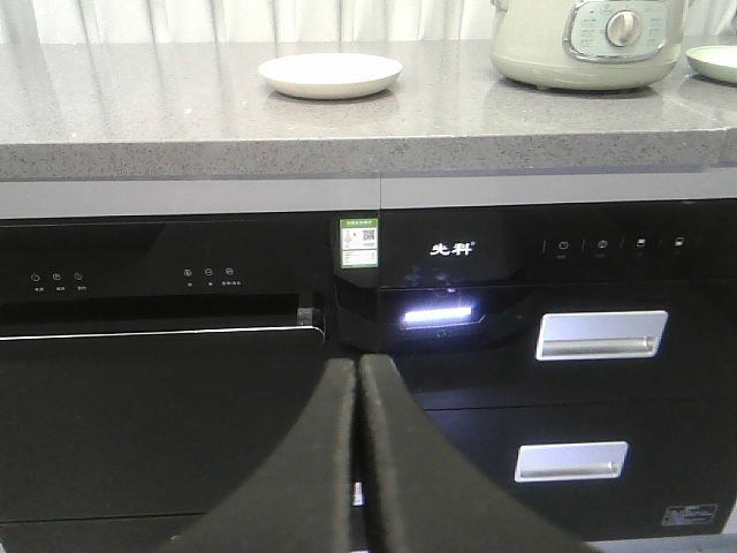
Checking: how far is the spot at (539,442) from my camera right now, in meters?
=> 0.849 m.
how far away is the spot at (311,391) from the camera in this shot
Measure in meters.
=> 0.767 m.
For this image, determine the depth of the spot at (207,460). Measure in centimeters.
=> 82.7 cm.
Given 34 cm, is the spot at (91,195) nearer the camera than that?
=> No.
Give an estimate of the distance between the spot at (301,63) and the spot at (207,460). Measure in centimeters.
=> 59.0 cm.
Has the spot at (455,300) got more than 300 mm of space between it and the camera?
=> Yes.
